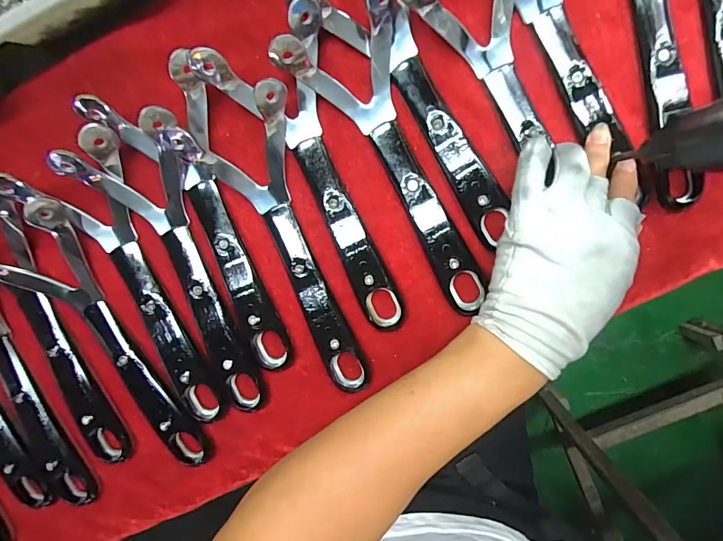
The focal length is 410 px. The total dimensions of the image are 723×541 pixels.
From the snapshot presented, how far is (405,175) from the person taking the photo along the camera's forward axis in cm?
28.6

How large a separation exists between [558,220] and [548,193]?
0.016 metres

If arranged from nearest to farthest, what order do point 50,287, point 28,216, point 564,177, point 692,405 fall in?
point 564,177
point 28,216
point 50,287
point 692,405

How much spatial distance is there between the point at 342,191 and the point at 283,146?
2.09 inches

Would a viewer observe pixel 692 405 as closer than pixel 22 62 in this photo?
No

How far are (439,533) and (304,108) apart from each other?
1.168 feet

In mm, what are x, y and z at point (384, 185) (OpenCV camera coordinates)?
(16, -61, 298)

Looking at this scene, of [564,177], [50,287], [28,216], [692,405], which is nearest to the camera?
[564,177]

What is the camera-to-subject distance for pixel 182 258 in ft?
1.022

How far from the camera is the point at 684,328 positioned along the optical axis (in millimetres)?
919

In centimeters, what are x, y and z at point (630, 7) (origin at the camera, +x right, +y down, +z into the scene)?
(18.0, -17.7, 27.6)

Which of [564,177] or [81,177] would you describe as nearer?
[564,177]

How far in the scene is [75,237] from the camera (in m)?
0.302

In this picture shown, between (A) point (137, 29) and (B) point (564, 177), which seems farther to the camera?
(A) point (137, 29)

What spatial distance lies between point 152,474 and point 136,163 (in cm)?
24.9

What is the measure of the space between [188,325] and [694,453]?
3.586 feet

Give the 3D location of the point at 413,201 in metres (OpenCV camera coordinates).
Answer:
(0.037, -0.049, 0.288)

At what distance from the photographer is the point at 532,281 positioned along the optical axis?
23.8cm

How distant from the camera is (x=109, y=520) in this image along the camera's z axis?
1.151 feet

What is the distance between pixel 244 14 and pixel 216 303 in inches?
8.15

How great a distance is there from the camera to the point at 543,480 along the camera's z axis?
960 millimetres

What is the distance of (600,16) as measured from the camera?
0.278m

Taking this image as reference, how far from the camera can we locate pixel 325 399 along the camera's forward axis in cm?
32.3
